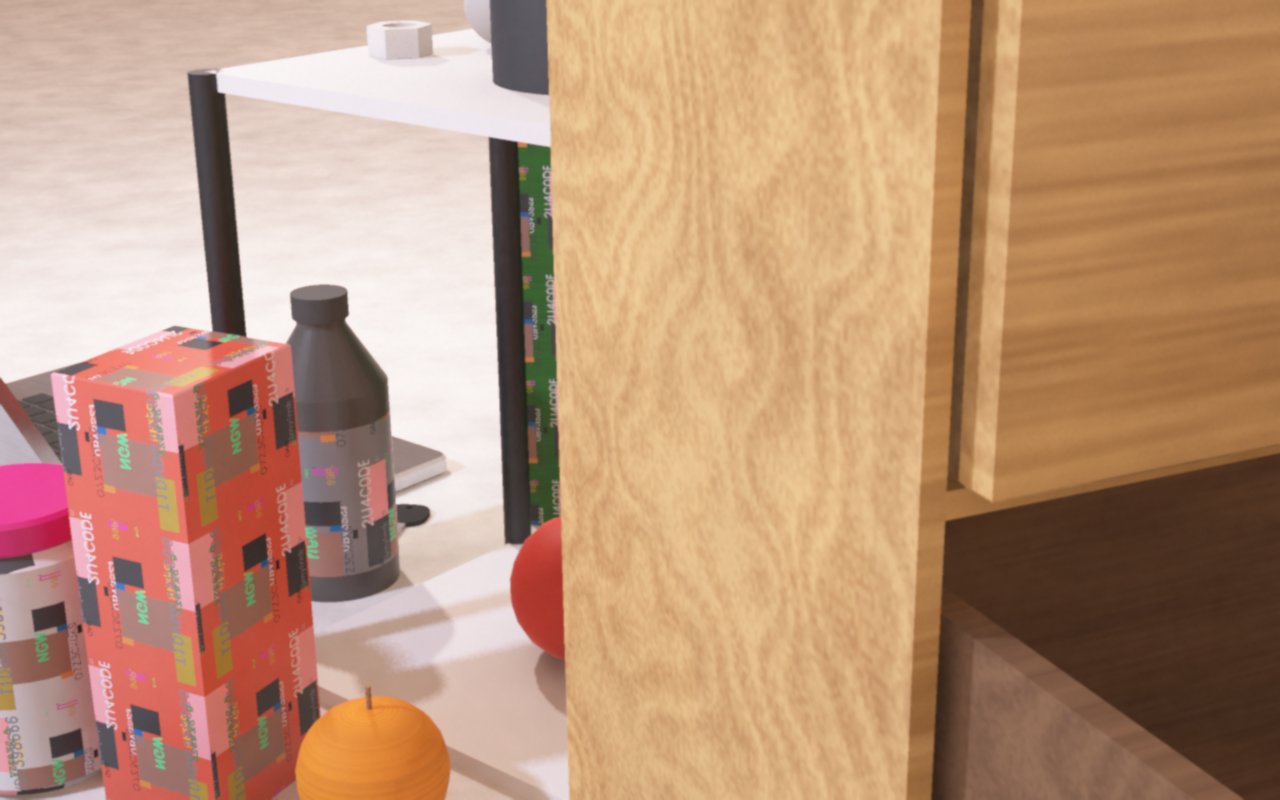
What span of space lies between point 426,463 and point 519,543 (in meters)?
0.133

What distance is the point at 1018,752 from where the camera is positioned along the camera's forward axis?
36.7 centimetres

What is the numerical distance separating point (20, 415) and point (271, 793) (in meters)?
0.245

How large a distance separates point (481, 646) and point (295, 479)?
6.84 inches

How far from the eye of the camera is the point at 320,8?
3.322m

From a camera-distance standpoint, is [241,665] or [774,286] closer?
[774,286]

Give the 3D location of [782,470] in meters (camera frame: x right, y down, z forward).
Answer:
(0.034, 0.017, 0.422)

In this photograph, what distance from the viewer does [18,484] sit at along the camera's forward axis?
0.773 metres

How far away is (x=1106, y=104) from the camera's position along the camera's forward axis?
341 mm

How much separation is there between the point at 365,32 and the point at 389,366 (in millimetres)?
1811

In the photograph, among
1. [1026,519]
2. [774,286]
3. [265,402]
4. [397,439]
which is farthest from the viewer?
[397,439]

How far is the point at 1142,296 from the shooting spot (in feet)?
1.178

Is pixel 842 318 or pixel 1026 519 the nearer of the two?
pixel 842 318

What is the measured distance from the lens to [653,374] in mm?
485

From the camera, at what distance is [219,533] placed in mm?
710

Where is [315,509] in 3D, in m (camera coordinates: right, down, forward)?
(-0.170, 0.057, 0.932)

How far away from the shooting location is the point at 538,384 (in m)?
1.014
